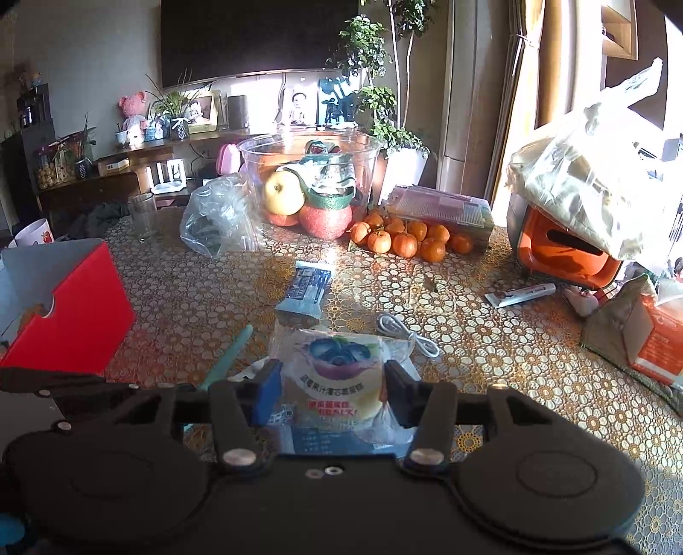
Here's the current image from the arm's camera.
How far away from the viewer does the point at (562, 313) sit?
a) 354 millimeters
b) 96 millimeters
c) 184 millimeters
a
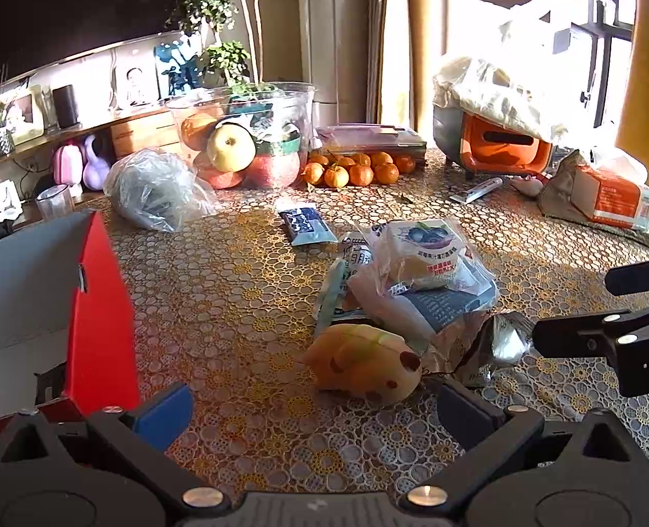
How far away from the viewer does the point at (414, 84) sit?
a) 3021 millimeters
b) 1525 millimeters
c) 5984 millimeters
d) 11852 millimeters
b
